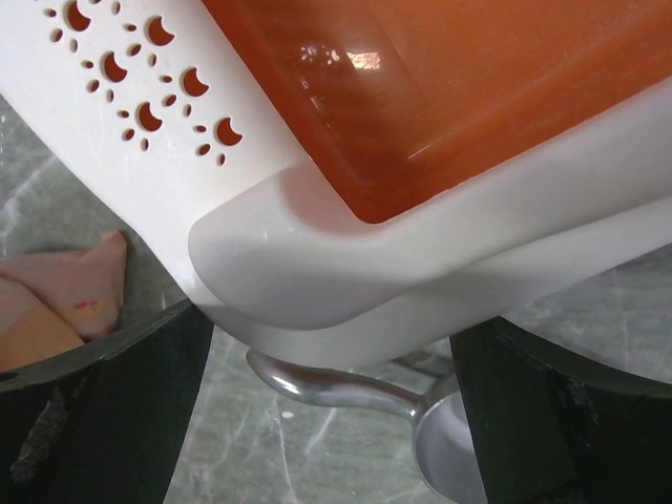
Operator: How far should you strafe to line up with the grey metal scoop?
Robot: Right: 62mm
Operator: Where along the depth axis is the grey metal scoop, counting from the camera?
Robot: 232mm
